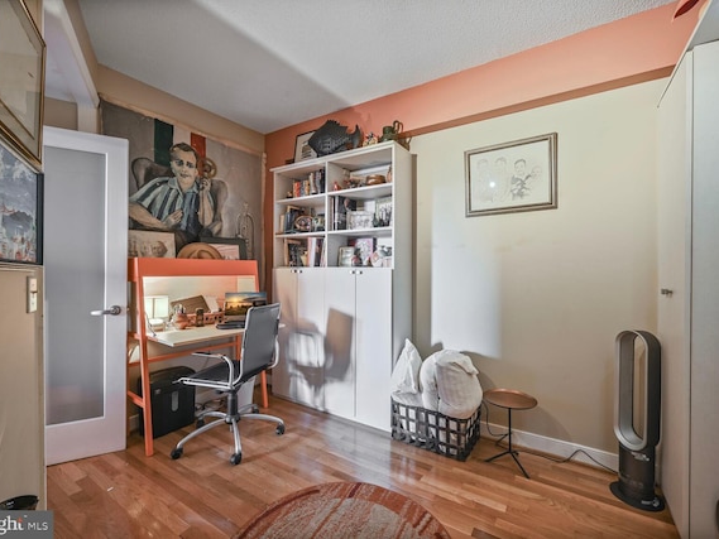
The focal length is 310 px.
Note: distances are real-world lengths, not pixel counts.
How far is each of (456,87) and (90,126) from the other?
259cm

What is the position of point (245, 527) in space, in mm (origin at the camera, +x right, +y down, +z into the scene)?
(-336, 767, 936)

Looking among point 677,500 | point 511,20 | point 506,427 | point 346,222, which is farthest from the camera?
point 346,222

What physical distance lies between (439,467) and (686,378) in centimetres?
131

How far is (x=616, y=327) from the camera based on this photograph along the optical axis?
5.89 ft

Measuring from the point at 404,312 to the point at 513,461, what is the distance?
46.3 inches

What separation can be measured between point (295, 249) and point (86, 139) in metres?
1.64

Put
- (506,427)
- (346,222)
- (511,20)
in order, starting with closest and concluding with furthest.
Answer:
(511,20) → (506,427) → (346,222)

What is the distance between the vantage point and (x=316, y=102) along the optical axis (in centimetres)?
271

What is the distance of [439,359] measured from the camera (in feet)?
6.49

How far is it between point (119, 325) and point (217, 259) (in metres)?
0.91

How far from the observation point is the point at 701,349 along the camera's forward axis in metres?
1.18

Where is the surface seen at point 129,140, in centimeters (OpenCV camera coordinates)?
(-172, -97, 239)

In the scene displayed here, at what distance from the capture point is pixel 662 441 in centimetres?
156

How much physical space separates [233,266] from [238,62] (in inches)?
62.6

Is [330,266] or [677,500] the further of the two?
[330,266]

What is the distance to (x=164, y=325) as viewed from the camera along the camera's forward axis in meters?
2.36

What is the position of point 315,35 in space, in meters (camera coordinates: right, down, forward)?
(-0.27, -1.44, 1.92)

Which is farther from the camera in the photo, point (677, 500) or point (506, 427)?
point (506, 427)

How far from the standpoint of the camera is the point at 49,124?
2.13m

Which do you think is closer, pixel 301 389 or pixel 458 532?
pixel 458 532

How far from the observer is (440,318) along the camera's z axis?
2398 mm

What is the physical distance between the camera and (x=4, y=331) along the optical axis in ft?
3.27
